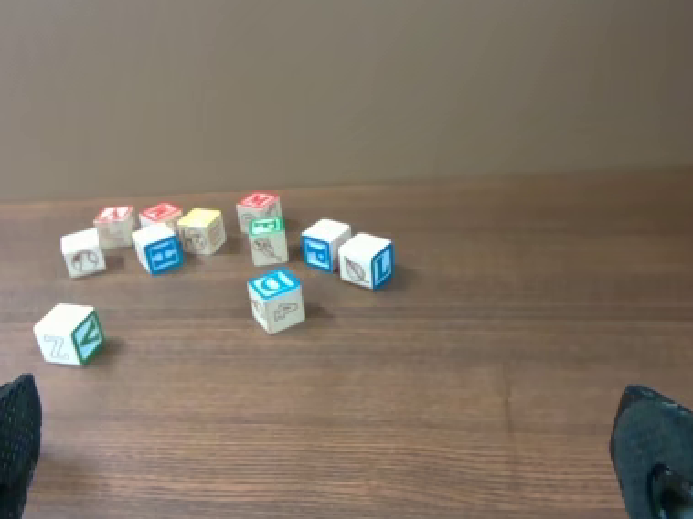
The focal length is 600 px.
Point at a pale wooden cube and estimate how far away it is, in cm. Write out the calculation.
Pixel: (70, 335)
Edges: (58, 306), (81, 364)
Apparent span = sqrt((81 - 58)^2 + (364 - 306)^2) = 62 px
True span: about 4.4 cm
Depth = focal length * true span / apparent span = 600 * 4.4 / 62 = 42.6 cm
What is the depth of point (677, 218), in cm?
51.3
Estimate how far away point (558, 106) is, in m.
0.59
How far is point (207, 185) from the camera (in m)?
0.66
